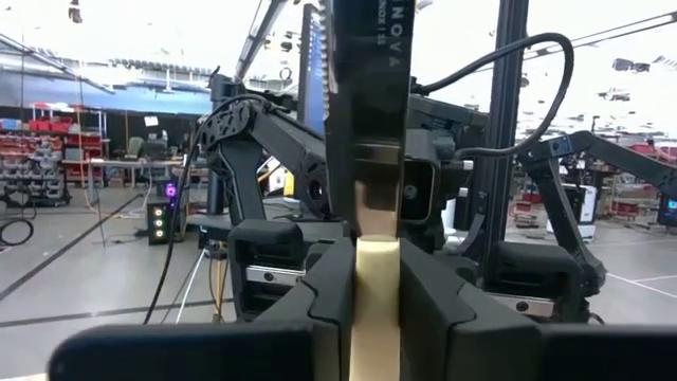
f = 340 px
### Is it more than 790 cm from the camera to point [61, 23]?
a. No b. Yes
a.

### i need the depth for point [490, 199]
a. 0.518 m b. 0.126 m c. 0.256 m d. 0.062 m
a.

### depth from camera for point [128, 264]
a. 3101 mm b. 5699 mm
a.

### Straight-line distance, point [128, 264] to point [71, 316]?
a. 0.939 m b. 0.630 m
a.

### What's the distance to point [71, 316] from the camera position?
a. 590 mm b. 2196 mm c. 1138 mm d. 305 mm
b.

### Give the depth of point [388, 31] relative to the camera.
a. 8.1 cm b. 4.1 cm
a.

